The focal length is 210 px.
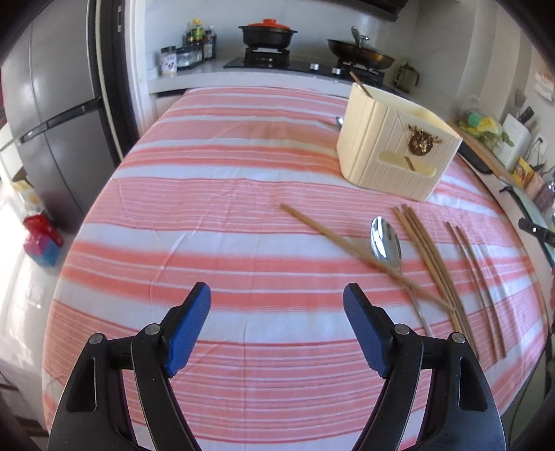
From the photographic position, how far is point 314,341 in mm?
151

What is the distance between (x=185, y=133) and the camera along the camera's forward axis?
1.091 ft

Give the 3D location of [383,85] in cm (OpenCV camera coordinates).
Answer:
(50.7, -68.2, 74.8)

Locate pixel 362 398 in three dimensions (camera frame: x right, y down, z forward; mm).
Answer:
(68, 133, 119)

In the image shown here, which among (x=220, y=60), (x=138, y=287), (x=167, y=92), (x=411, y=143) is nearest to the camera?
(x=138, y=287)

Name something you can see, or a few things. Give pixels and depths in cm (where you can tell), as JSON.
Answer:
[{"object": "fridge", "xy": [58, 115]}, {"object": "cream utensil box", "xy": [395, 146], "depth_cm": 22.4}, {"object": "striped cloth", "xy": [221, 194], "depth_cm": 24.2}, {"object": "single chopstick", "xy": [333, 238], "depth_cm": 21.6}, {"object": "metal spoon", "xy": [385, 239], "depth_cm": 20.1}]

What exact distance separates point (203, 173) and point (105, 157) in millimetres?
715

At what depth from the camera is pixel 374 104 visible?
19.7 centimetres

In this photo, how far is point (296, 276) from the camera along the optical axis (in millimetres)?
187

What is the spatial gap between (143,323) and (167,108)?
2.379 ft

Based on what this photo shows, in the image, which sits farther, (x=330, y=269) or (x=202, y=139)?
(x=202, y=139)

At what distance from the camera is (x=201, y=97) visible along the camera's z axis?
477 mm

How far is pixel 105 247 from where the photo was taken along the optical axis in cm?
17.8

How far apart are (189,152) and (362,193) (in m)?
0.26

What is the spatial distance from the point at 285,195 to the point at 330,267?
10.3 cm

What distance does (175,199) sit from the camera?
23.1 cm

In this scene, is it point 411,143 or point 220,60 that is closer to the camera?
point 411,143

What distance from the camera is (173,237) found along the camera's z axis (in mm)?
198
